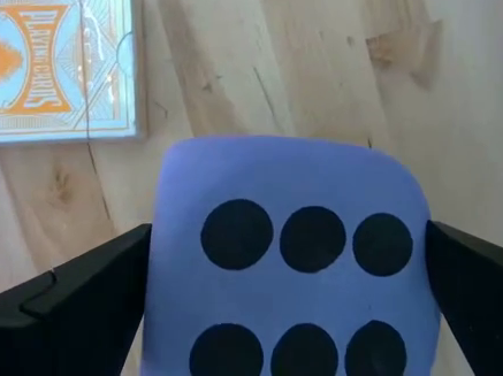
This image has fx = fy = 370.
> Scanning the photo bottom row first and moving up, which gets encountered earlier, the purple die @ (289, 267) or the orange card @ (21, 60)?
the purple die
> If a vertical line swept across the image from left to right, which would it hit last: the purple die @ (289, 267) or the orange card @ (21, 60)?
the purple die
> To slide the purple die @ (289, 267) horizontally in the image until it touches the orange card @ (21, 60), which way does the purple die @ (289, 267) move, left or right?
left
